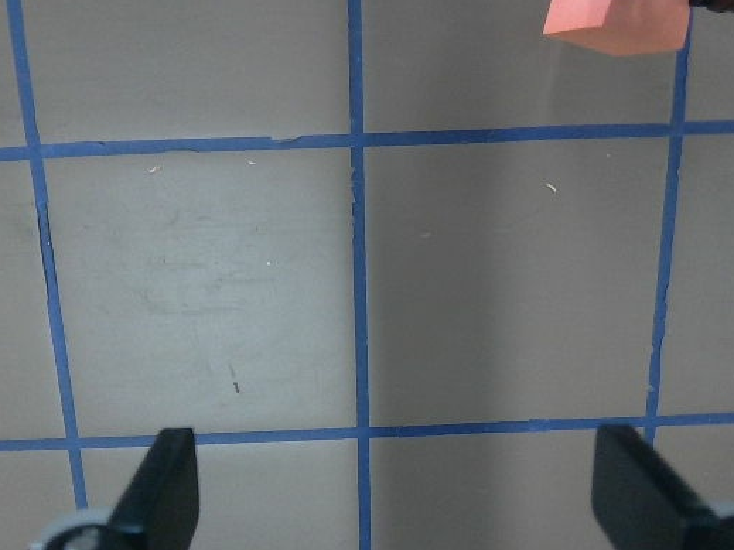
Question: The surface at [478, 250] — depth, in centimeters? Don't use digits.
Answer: Fifty-two centimetres.

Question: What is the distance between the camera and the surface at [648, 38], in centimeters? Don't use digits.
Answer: Forty centimetres.

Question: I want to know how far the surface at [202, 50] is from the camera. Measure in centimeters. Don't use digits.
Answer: Forty-eight centimetres.

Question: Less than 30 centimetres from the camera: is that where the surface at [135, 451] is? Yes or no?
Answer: No.

